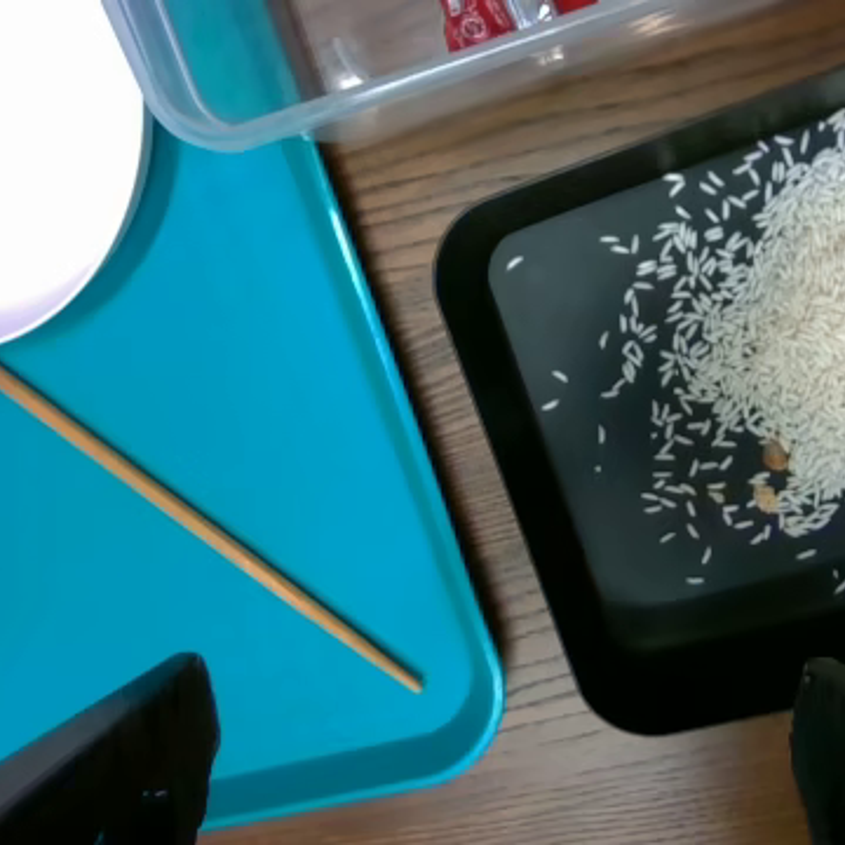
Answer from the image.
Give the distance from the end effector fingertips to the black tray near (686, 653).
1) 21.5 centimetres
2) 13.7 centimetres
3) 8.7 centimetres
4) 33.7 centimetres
1
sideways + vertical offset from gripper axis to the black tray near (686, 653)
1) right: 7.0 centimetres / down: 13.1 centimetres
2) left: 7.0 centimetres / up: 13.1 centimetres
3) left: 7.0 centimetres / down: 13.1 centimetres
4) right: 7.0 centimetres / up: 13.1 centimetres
1
